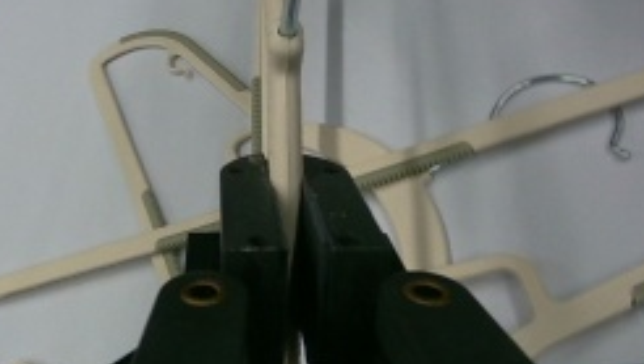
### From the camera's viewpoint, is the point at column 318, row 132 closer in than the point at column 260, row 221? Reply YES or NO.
NO.

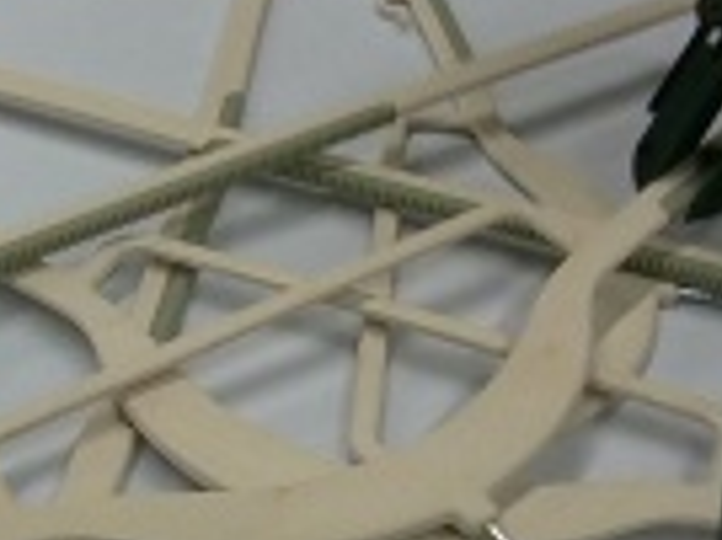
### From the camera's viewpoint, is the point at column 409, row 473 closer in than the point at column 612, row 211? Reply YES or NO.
YES.

